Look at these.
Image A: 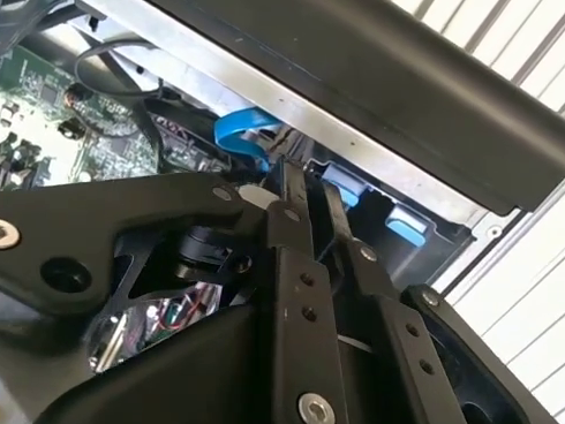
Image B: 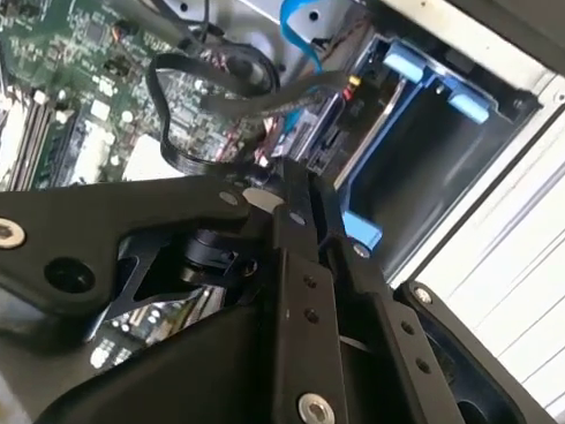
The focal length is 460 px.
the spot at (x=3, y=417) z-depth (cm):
6.3
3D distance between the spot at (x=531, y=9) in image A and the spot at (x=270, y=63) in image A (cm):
21.5
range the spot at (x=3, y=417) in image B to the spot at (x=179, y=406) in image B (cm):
2.4
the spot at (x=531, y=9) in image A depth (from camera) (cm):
27.4
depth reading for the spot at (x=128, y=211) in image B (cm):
9.1
